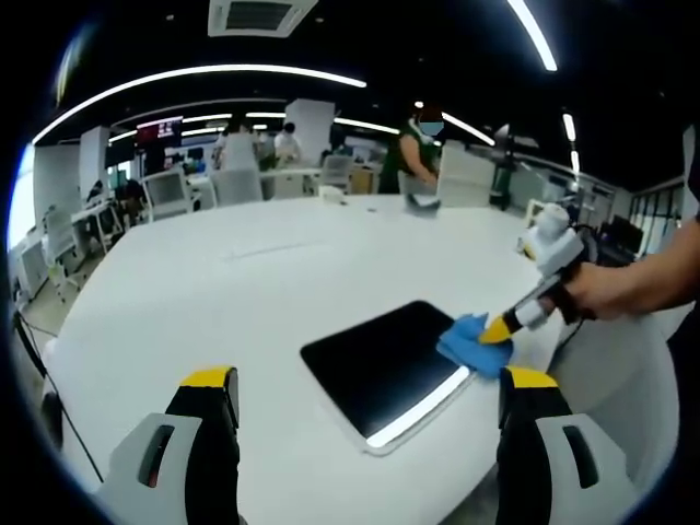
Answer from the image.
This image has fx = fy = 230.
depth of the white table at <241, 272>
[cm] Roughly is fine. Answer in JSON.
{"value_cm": 42}

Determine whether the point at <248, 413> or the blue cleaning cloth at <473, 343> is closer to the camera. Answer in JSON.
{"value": "point at <248, 413>"}

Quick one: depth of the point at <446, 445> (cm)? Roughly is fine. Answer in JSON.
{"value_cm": 16}

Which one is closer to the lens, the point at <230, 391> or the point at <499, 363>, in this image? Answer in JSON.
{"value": "point at <230, 391>"}

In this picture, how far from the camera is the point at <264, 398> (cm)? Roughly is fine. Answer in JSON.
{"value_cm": 20}

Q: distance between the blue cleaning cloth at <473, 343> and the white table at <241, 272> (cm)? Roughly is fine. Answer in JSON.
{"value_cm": 43}

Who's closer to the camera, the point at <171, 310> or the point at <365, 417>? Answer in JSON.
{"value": "point at <365, 417>"}

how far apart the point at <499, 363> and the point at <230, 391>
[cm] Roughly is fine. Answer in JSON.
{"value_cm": 29}

